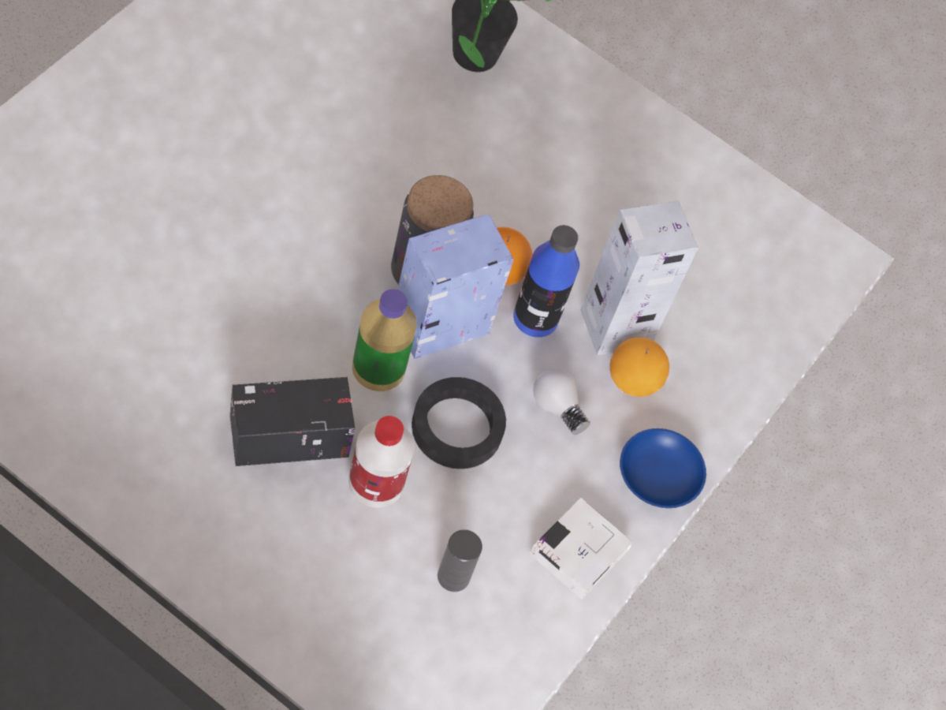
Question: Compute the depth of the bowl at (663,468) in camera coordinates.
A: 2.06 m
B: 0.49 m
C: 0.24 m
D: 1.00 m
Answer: A

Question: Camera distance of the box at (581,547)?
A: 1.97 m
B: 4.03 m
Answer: A

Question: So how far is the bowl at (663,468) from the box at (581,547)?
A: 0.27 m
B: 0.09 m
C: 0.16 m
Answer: C

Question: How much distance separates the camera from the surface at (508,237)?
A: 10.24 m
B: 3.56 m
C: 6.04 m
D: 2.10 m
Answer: D

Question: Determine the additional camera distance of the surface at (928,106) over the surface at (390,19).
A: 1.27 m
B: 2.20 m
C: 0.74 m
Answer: A

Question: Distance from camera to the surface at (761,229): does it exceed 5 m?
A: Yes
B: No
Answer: B

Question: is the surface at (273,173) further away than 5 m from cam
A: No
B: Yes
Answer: A

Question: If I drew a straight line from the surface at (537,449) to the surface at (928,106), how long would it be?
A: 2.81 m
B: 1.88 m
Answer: B

